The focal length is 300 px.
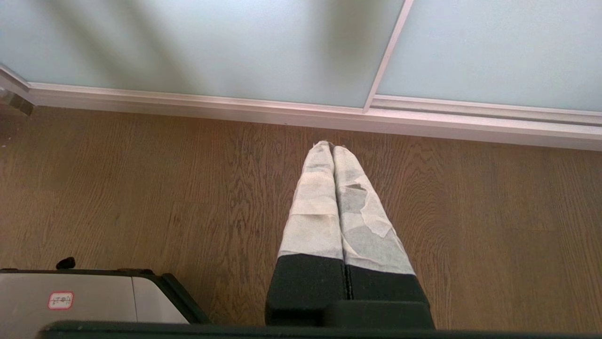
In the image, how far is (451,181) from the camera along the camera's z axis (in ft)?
2.665

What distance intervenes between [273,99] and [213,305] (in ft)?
1.639

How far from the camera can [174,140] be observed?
792mm

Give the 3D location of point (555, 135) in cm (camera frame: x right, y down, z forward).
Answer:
(67.2, -9.6, 79.7)

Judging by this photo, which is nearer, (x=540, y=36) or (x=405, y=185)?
(x=540, y=36)

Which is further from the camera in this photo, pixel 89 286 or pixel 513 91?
pixel 513 91

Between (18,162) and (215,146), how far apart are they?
49.7 cm

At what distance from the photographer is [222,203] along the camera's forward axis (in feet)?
2.458

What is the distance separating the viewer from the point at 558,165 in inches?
33.77

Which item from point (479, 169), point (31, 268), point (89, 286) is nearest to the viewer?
point (89, 286)

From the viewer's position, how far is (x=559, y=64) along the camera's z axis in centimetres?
55.6

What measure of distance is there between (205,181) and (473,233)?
70.1 centimetres

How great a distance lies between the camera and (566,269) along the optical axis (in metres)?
0.779

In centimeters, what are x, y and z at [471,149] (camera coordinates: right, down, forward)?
(46.9, -6.2, 84.2)

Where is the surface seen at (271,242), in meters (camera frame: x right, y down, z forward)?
(-0.077, 0.169, 0.727)

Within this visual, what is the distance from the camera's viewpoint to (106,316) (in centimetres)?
43.4

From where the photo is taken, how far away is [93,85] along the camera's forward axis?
74.4 cm

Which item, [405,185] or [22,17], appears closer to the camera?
[22,17]

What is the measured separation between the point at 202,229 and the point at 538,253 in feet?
2.828

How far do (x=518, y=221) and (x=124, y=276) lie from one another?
0.916 m

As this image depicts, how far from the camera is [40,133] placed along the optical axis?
0.785 meters

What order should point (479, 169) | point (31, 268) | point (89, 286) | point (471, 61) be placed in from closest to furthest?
1. point (89, 286)
2. point (471, 61)
3. point (31, 268)
4. point (479, 169)

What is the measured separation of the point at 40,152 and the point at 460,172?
1107 mm
